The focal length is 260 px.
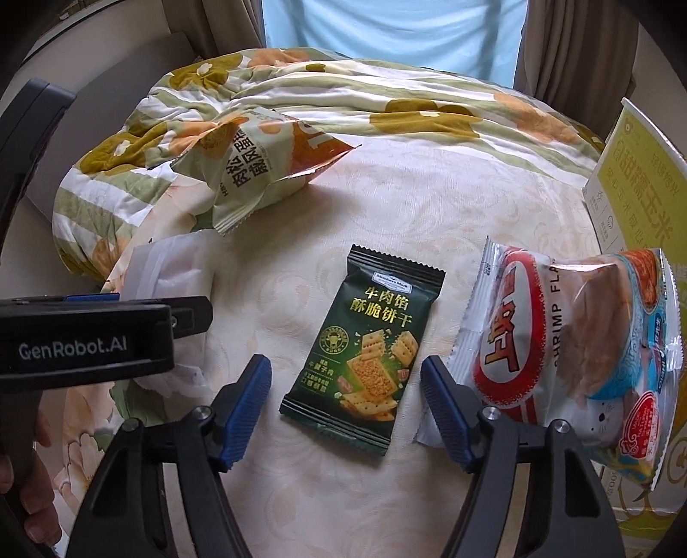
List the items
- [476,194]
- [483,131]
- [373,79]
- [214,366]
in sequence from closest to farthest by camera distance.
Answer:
[214,366] < [476,194] < [483,131] < [373,79]

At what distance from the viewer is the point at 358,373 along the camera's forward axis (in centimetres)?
11.5

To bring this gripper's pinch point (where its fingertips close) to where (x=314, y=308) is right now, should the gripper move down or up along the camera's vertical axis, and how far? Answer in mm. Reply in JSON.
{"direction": "up", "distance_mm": 29}

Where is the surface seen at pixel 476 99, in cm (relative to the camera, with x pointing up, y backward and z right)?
(55.6, -53.1, 37.8)

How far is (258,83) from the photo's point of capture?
0.664m

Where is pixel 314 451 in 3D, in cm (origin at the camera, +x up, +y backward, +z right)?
(-7.4, -10.8, -1.4)

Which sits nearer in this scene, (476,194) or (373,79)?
(476,194)

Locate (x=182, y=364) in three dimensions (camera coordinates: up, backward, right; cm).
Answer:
(-3.4, -10.7, -7.8)

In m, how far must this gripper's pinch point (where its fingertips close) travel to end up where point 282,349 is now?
0.034

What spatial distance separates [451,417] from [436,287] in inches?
2.89

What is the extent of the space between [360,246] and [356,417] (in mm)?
95

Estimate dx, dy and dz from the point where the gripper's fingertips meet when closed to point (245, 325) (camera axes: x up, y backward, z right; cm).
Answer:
(1.9, -0.9, -5.6)

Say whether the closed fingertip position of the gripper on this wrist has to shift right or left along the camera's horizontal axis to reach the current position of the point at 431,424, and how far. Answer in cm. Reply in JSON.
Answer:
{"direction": "right", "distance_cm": 3.9}

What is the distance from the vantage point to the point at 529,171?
0.630 feet

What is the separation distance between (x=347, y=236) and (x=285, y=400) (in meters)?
0.100

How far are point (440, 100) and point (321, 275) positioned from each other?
704 mm

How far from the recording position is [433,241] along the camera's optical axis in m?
0.154

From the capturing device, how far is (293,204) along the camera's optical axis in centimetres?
17.4

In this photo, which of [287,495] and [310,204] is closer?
[287,495]

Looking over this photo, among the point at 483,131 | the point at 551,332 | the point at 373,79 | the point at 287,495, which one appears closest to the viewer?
the point at 551,332

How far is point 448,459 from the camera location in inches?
3.95

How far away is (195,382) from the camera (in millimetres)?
113

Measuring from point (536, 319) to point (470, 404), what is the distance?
38mm

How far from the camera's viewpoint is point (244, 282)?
5.89 inches

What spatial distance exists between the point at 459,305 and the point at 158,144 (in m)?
0.874

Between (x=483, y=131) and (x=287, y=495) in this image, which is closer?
(x=287, y=495)

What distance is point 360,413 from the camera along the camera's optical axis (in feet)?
0.354
